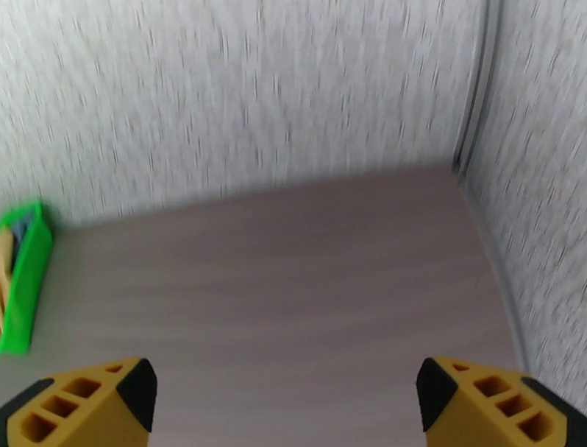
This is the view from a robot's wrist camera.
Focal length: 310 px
(1) Next: the surface at (382,229) or the surface at (176,372), which is closer to the camera?
a) the surface at (382,229) b) the surface at (176,372)
Solution: b
(2) Depth estimate for the surface at (82,307), please.
a) 0.449 m b) 0.214 m c) 0.945 m d) 0.102 m
Solution: a
(3) What's the distance between the surface at (194,227) and the surface at (197,361)?
a) 0.153 m b) 0.103 m c) 0.228 m
Solution: c
